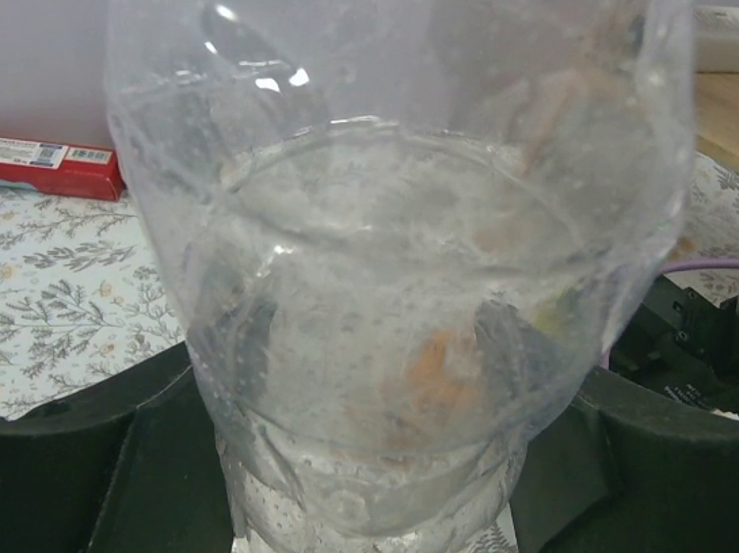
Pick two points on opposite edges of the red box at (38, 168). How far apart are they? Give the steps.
Actual span: about 5.5 cm
Endpoints: (36, 190), (41, 141)
Span in the image = sqrt((41 - 36)^2 + (190 - 141)^2) = 49 px
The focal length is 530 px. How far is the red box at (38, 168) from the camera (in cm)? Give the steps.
Depth = focal length * actual span / span in the image = 530 * 5.5 / 49 = 59.5 cm
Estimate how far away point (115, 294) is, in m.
0.545
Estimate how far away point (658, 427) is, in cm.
6.5
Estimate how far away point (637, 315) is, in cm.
35.4
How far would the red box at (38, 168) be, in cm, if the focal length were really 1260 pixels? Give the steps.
Depth = focal length * actual span / span in the image = 1260 * 5.5 / 49 = 141.4 cm
